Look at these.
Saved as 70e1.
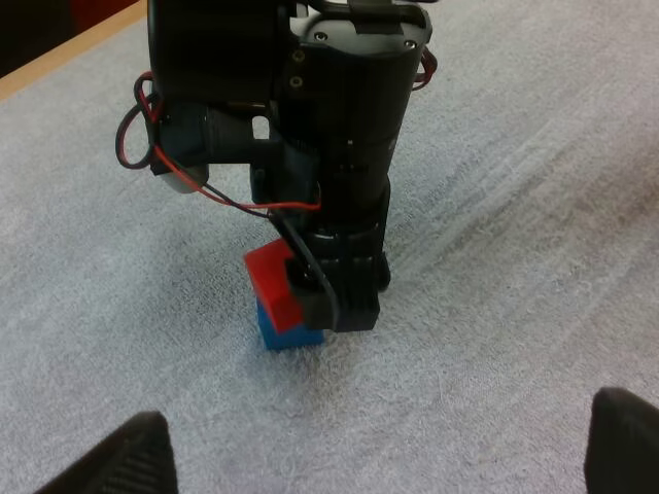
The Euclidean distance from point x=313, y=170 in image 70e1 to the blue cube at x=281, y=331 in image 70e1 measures 13.5 centimeters.
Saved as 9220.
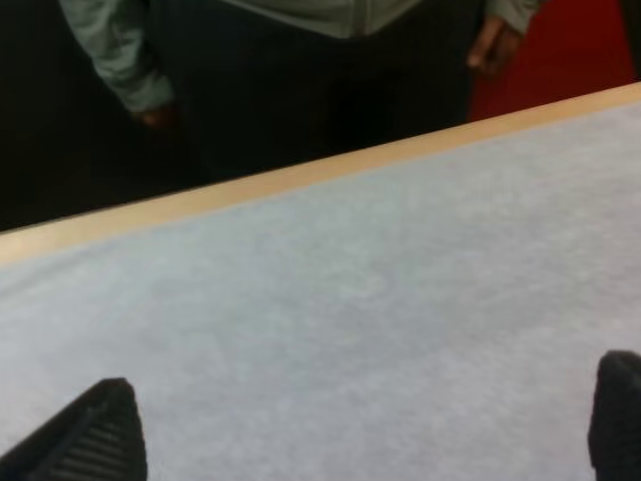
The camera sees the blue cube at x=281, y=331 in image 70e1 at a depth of 38.5 centimeters.
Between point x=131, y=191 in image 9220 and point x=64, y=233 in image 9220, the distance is 44.8 centimeters.
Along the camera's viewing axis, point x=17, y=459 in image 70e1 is 40.9 centimeters out.
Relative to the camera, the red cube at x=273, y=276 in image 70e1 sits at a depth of 37.4 centimeters.
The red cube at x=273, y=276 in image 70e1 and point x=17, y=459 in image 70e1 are 21.0 centimeters apart.
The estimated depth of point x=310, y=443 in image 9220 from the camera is 49.3 centimeters.
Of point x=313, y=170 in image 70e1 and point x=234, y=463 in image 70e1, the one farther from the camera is point x=234, y=463 in image 70e1.
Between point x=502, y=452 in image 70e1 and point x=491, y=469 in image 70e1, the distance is 1.3 centimeters.
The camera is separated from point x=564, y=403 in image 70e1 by 40.4 centimeters.
